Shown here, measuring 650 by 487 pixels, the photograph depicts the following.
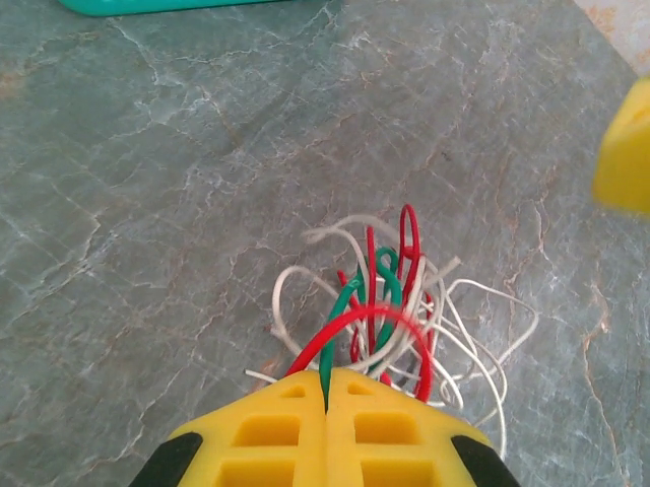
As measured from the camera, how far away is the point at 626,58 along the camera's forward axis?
45.3 cm

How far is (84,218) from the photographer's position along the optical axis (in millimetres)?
163

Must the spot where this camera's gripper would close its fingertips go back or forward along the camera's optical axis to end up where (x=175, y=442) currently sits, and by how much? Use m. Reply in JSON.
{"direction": "back", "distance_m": 0.032}

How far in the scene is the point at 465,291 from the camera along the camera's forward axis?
22.8cm

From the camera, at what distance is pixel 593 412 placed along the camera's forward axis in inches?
9.12

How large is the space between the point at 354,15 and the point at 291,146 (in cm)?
13.6

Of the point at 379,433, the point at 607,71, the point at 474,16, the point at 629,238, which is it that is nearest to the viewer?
the point at 379,433

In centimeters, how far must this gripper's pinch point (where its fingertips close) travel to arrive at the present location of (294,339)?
8.7

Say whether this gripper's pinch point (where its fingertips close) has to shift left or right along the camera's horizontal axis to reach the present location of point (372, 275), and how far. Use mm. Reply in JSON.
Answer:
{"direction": "right", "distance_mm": 19}

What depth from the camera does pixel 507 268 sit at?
249mm

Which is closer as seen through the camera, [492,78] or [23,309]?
[23,309]

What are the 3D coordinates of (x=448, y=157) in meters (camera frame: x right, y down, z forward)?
(0.086, -0.058, 0.267)

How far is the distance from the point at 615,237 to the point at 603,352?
104 mm

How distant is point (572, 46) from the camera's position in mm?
410

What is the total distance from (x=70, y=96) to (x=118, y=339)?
114 millimetres

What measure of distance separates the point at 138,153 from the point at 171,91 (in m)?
0.041

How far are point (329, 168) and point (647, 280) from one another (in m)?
0.267

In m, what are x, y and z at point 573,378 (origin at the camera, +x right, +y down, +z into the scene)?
(0.151, 0.080, 0.235)

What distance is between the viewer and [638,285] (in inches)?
11.63

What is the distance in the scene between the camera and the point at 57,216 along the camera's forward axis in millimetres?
160

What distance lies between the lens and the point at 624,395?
0.246 m

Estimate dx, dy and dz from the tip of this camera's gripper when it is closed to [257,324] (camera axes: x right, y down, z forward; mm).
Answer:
(-29, 0, 81)

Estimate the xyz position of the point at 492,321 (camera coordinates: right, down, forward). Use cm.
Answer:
(9.9, 4.4, 22.8)

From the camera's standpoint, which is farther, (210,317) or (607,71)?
(607,71)

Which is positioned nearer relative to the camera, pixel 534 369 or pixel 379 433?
pixel 379 433

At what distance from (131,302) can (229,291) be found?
3.9 cm

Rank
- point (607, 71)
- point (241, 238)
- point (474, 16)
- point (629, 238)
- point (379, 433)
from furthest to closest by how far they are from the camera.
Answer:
point (607, 71), point (474, 16), point (629, 238), point (241, 238), point (379, 433)
